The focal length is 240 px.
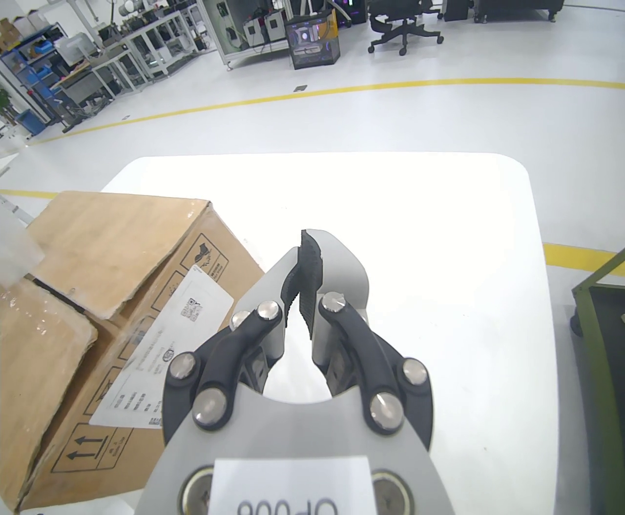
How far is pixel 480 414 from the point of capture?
0.197m

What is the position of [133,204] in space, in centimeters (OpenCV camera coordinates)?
(-17.7, -4.6, 23.9)

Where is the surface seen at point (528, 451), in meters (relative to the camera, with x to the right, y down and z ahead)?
(0.191, 0.172, 0.171)

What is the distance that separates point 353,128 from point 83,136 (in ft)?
12.960

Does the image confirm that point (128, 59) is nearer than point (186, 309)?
No

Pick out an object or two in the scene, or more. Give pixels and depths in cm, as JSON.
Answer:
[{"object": "black chair", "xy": [402, 25], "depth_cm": 204.8}, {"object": "white label", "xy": [167, 341], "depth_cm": 19.0}]

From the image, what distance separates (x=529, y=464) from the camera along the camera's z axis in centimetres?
16.6

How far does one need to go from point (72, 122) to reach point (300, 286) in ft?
18.758

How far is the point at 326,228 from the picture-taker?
364 mm

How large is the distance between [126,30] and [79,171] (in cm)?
279.0

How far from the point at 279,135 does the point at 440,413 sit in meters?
1.902

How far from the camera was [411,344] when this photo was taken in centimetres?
24.5

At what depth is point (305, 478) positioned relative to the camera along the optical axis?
0.147 ft

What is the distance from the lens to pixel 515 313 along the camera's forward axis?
23.2 cm

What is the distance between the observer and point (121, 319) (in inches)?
6.35

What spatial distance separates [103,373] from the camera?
5.80 inches

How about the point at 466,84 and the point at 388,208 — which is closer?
the point at 388,208

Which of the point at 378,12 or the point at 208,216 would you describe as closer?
the point at 208,216
